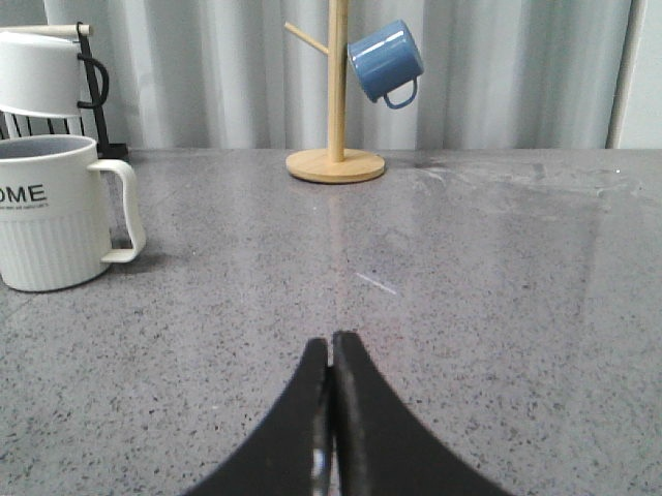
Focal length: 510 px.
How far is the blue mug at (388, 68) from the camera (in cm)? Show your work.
Actual size ≈ 7.1 cm
Edge pixels: (360, 83), (419, 53)
Size in pixels = √((419 - 360)² + (83 - 53)²) = 66 px
Distance = focal length · actual size / size in pixels = 510 · 7.1 / 66 = 54.9 cm
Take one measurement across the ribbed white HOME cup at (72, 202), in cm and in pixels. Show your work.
Actual size ≈ 11.3 cm
Edge pixels: (72, 135), (72, 284)
Size in pixels = 284 - 135 = 149 px
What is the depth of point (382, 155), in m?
0.735
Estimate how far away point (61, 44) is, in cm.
57.4
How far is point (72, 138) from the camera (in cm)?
38.8
